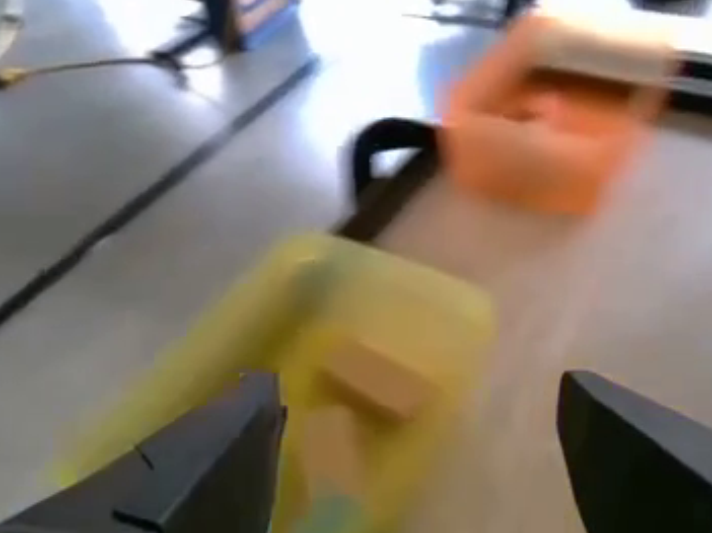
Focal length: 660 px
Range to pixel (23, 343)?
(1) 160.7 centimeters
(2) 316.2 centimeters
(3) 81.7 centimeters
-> 1
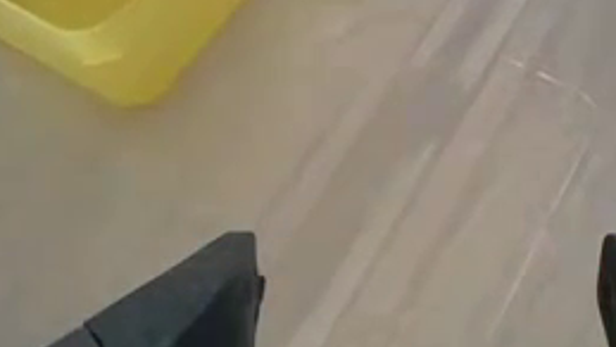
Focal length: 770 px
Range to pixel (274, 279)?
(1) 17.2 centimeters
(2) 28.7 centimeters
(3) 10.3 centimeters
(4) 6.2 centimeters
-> 2
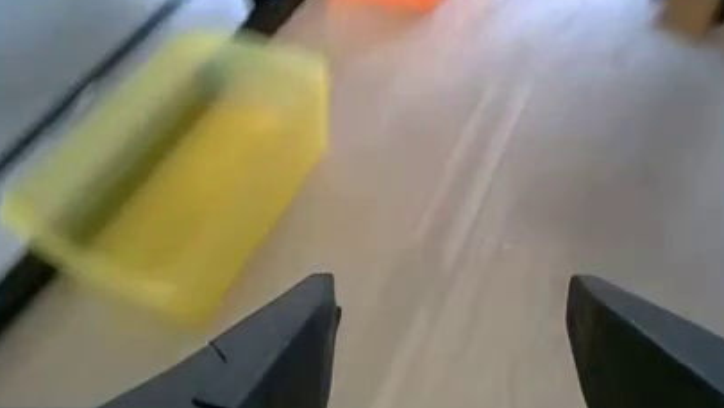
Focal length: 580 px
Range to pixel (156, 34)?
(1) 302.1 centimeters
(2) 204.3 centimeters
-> 2
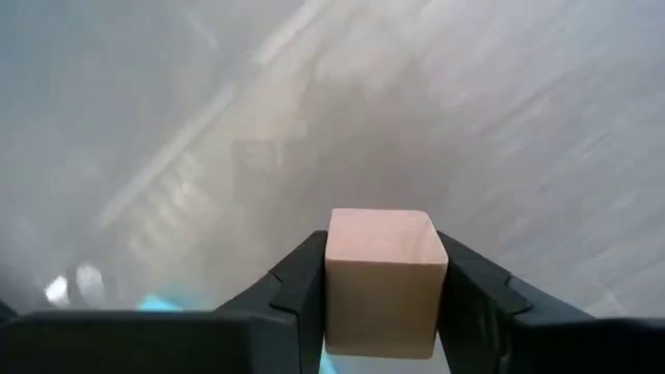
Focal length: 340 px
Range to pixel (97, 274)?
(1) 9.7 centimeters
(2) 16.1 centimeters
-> 2
